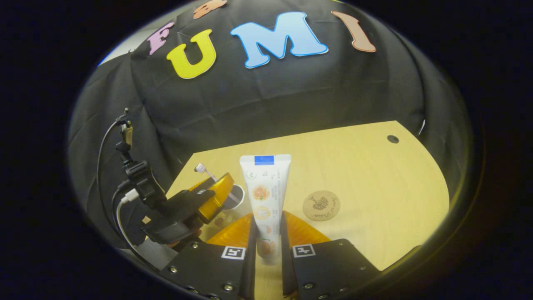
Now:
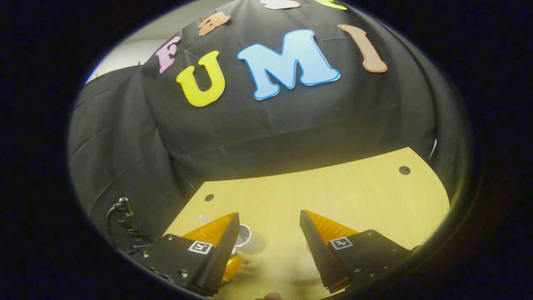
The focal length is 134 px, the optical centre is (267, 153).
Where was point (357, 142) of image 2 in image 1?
[345, 110]
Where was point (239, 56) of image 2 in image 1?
[232, 32]
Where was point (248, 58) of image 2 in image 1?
[241, 33]
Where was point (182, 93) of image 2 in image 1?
[171, 69]
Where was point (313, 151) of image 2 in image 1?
[302, 116]
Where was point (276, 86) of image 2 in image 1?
[267, 56]
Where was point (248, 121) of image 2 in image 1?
[238, 88]
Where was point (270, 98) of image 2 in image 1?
[260, 66]
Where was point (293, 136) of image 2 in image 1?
[282, 102]
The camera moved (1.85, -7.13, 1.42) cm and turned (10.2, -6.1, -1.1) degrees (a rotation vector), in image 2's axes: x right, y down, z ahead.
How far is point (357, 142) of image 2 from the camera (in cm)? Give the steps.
In image 1: (345, 110)
Lens distortion: too large to triangulate
Depth by eye ~ 48.2 cm
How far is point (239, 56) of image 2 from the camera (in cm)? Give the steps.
In image 1: (232, 32)
Lens distortion: too large to triangulate
Depth by eye ~ 43.7 cm
